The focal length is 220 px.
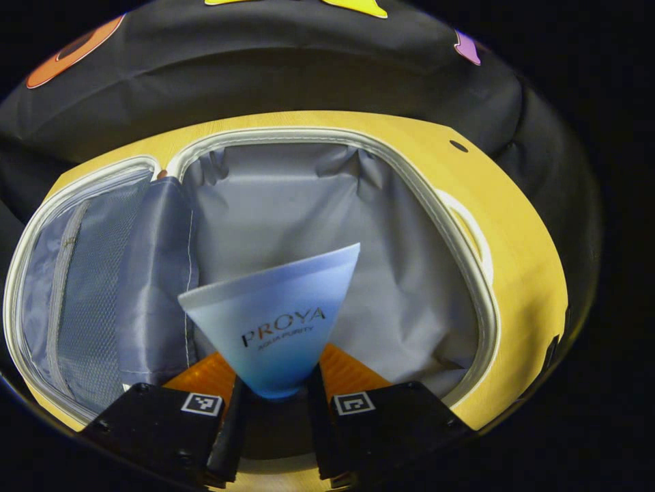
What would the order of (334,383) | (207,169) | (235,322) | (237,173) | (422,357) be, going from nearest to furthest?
(235,322)
(334,383)
(422,357)
(207,169)
(237,173)

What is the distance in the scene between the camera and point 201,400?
52 millimetres

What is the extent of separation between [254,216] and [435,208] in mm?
158

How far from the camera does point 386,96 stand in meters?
0.361

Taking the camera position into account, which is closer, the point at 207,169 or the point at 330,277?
the point at 330,277

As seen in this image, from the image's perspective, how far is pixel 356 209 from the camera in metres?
0.218

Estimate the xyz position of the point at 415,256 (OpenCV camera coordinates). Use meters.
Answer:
(0.078, 0.010, 0.178)

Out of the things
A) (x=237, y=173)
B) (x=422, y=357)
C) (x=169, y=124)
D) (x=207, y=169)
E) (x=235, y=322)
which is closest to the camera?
(x=235, y=322)

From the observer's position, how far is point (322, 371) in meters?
0.096

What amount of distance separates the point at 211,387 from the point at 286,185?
205 millimetres

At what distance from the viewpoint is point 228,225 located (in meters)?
0.175

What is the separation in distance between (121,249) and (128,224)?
0.089 feet

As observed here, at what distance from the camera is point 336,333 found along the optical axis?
0.498 ft

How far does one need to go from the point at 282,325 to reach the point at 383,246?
0.489ft

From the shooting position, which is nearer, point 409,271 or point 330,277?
point 330,277

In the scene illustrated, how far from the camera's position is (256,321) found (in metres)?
0.064

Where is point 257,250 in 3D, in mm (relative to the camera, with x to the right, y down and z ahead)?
(-57, 4, 171)

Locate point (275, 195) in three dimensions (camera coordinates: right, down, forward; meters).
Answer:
(-0.049, -0.057, 0.204)

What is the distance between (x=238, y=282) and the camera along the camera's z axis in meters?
0.057

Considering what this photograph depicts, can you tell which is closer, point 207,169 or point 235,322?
point 235,322

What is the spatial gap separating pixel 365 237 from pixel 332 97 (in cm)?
35.5

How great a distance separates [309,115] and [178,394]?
452 millimetres

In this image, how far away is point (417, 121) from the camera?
0.432 metres
